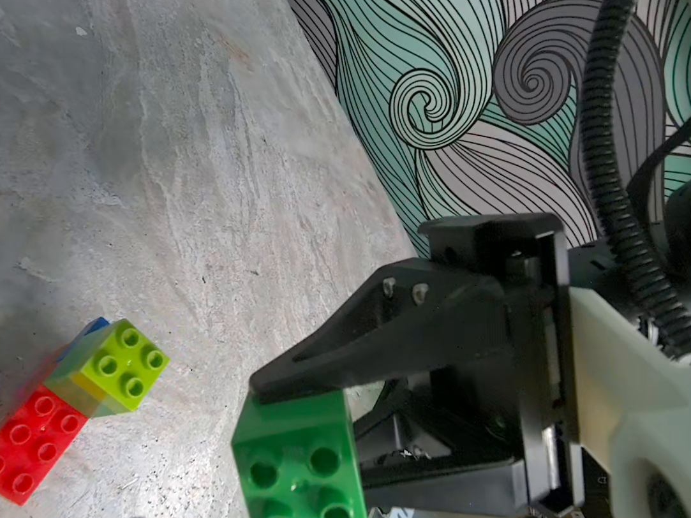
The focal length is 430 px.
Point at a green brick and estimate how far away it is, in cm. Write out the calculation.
Pixel: (299, 477)
Endpoints: (240, 477), (355, 458)
Size in pixels = √((355 − 240)² + (477 − 458)²) = 117 px
Actual size ≈ 3.3 cm
Depth = focal length × actual size ÷ size in pixels = 430 × 3.3 ÷ 117 = 12.1 cm
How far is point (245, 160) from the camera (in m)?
0.47
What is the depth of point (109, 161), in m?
0.35
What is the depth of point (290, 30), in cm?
58.0
